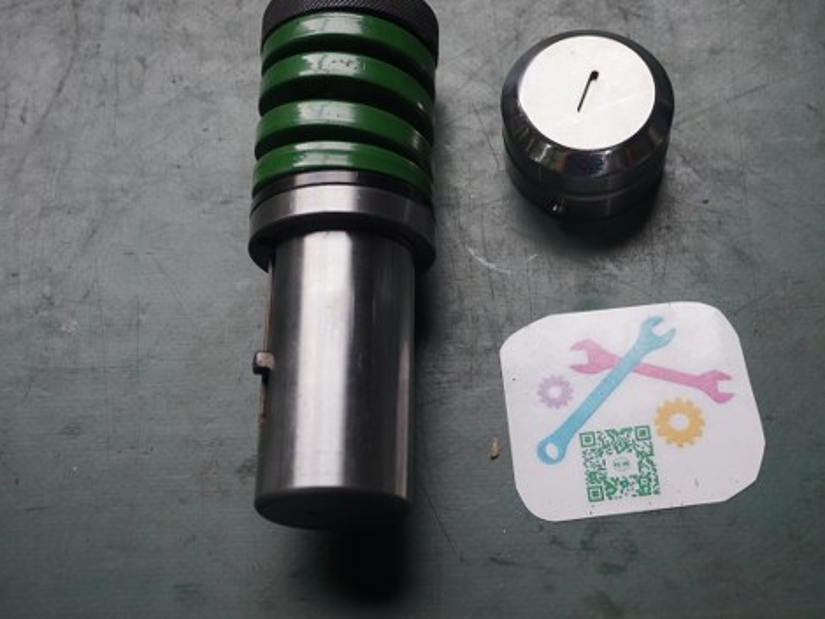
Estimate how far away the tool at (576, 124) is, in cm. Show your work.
Edge pixels: (587, 30), (587, 220)
True size parallel to the image plane ≈ 5.8 cm
Size in the image = 220 - 30 = 190 px
Focal length ≈ 1230 px
Depth = focal length · true size / size in the image = 1230 · 5.8 / 190 = 37.5 cm
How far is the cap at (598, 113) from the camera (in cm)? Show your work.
Edge pixels: (587, 30), (587, 220)
True size parallel to the image plane ≈ 5.8 cm
Size in the image = 220 - 30 = 190 px
Depth = focal length · true size / size in the image = 1230 · 5.8 / 190 = 37.5 cm
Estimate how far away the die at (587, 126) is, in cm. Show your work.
Edge pixels: (587, 30), (587, 220)
True size parallel to the image plane ≈ 5.8 cm
Size in the image = 220 - 30 = 190 px
Depth = focal length · true size / size in the image = 1230 · 5.8 / 190 = 37.5 cm
